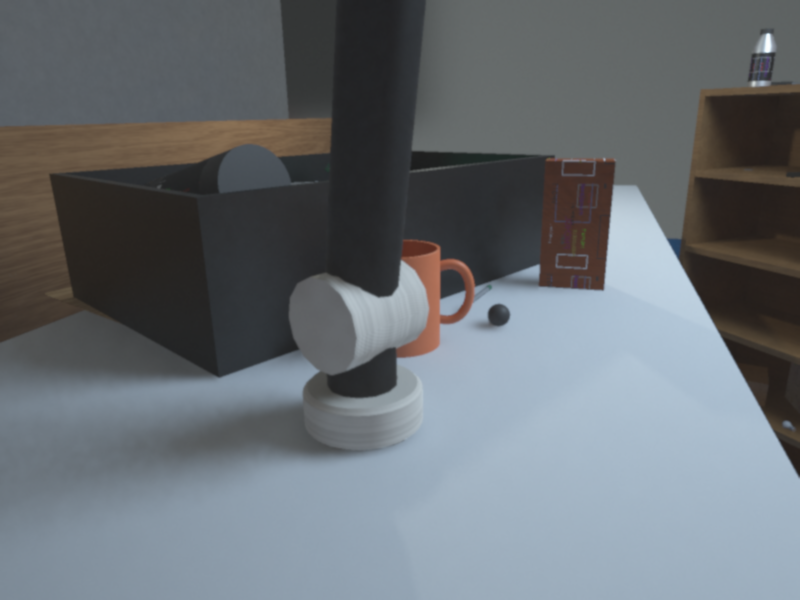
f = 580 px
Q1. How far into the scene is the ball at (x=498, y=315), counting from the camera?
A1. ~26.0 in

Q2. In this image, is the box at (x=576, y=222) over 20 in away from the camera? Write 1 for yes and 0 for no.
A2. 1

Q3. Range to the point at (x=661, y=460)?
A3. ~16.1 in

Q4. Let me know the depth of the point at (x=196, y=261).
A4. ~20.8 in

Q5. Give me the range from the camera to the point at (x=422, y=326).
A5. ~17.7 in

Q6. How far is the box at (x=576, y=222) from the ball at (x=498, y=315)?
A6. ~8.4 in

